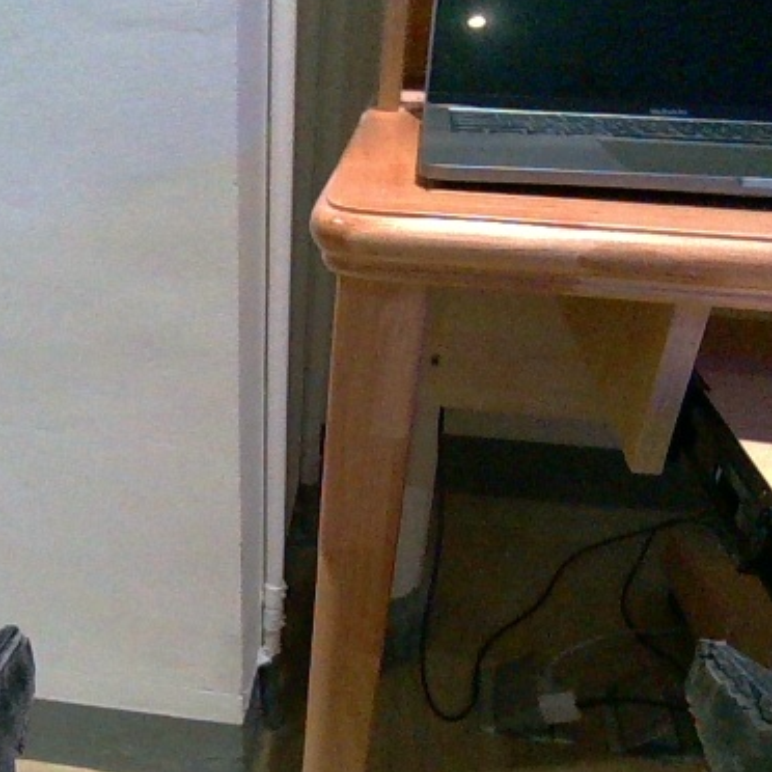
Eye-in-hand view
(1) How big is the sideways gap from the hand to the desk leg located at column 380, row 318, and which way? No need to be exact.
Solution: It's 3 cm right.
(2) The desk leg located at column 380, row 318: how far in front of the fingers, along the direction the hand points? No need to be exact.
Solution: Around 26 cm to go.
